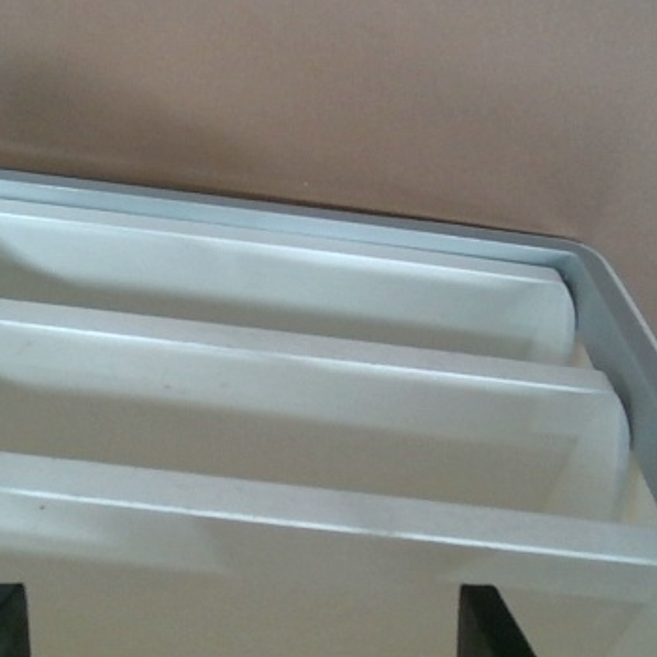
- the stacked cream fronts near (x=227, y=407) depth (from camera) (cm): 24.8
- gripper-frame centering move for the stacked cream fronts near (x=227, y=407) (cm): left: 1.1, up: 3.6
